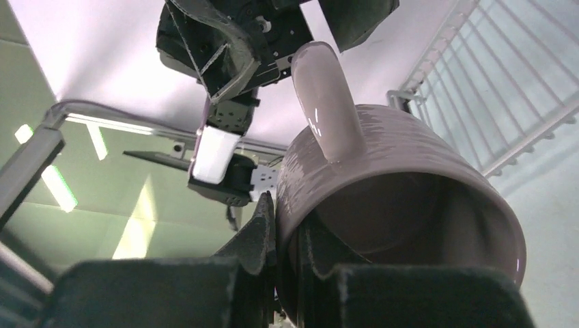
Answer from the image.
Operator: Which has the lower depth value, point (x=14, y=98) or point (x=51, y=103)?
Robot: point (x=51, y=103)
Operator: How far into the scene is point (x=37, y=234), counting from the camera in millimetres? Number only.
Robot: 1965
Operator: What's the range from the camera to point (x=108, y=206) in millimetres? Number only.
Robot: 1637
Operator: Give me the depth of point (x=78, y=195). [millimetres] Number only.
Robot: 1566
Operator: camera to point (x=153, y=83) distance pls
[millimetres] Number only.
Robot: 796
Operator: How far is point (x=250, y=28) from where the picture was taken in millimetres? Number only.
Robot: 233
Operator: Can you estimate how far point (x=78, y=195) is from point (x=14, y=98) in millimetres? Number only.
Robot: 593
